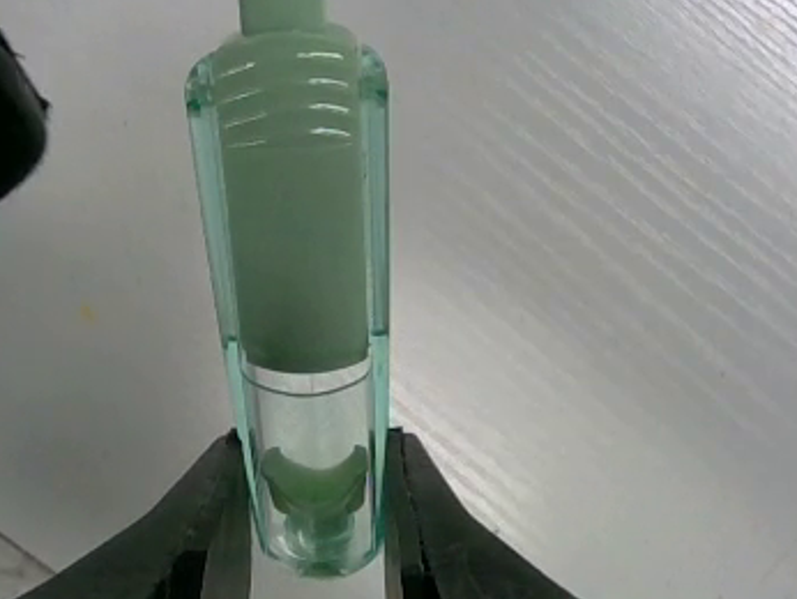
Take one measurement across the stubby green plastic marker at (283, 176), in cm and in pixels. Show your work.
Actual span ≈ 2.6 cm
Edge pixels: (199, 180), (386, 172)
Span in pixels = √((386 - 199)² + (180 - 172)²) = 187 px
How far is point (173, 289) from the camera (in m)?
0.239
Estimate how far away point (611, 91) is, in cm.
21.5
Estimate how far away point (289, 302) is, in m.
0.126
